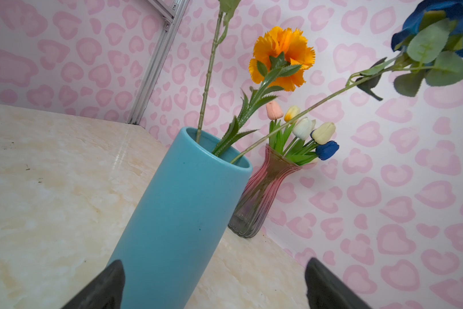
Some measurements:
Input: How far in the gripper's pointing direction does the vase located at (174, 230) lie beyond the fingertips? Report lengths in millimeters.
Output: about 50 mm
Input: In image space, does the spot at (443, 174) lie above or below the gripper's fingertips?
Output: above
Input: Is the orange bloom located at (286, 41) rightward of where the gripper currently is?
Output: yes
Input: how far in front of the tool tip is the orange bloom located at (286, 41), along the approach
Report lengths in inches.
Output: about 8.1 in
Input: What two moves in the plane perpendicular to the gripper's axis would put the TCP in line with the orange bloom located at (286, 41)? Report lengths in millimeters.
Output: 92 mm right, 104 mm up
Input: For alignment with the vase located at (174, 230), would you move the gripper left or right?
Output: left
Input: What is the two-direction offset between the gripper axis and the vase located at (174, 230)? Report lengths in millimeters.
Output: 29 mm left, 26 mm down
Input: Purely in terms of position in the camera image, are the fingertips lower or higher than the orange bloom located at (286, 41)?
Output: lower
